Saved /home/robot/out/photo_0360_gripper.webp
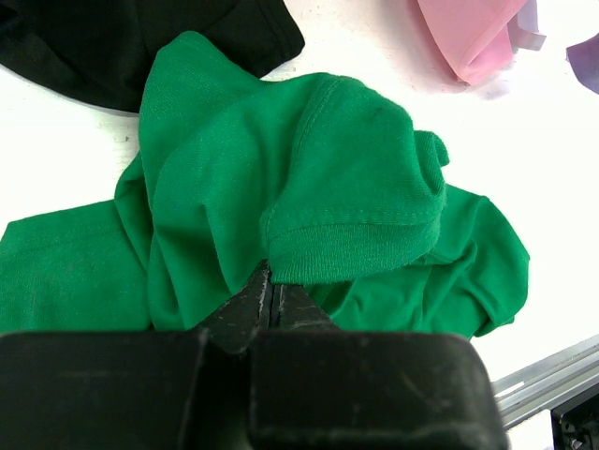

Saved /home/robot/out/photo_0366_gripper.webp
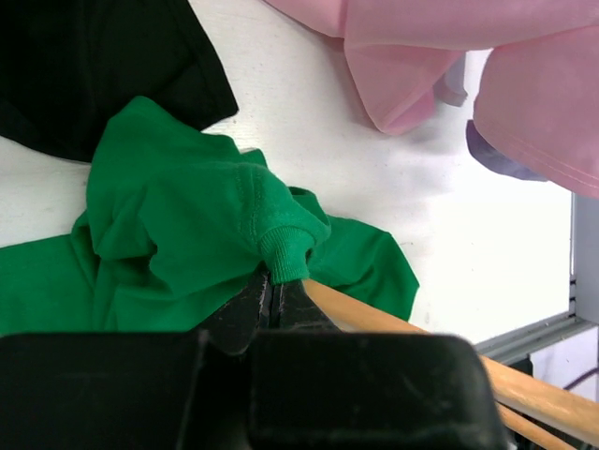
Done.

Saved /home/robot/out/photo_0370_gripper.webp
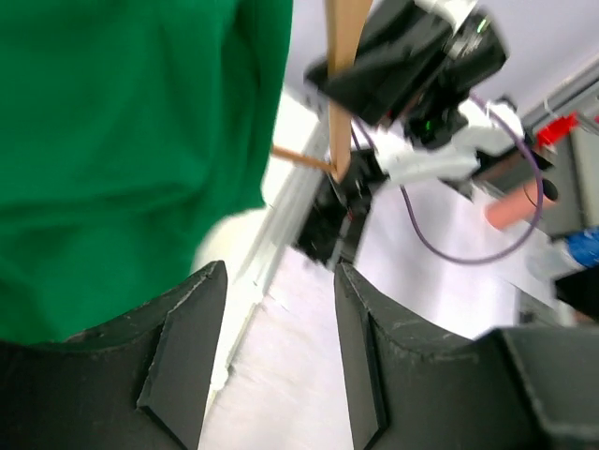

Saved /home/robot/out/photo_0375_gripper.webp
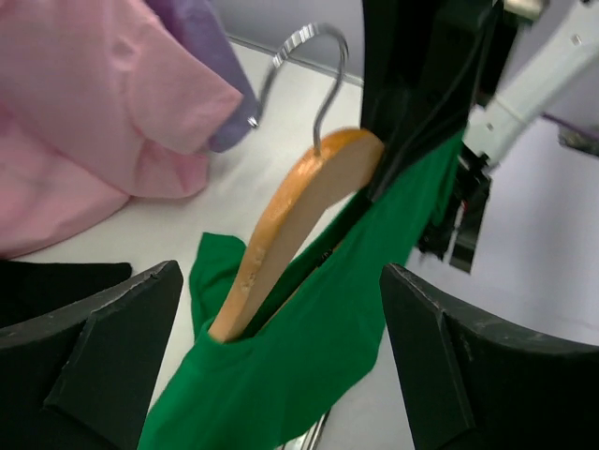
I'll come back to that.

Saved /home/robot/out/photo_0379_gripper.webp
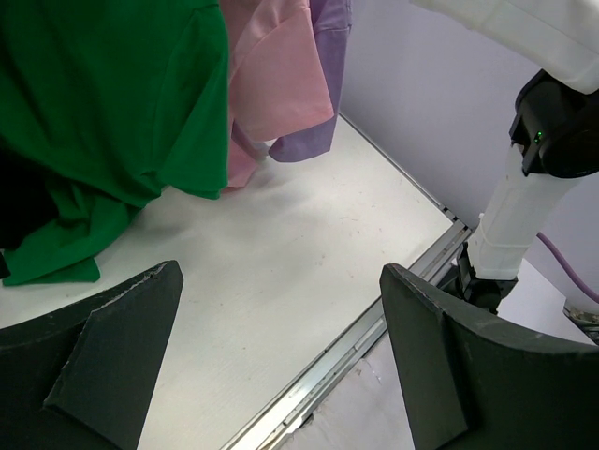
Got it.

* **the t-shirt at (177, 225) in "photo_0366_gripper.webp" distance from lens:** 19 centimeters
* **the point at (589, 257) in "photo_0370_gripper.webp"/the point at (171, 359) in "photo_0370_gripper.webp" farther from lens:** the point at (589, 257) in "photo_0370_gripper.webp"
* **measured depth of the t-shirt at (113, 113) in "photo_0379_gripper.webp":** 40 centimeters
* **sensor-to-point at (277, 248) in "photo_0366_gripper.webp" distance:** 13 centimeters
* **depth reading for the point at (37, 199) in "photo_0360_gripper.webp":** 21 centimeters
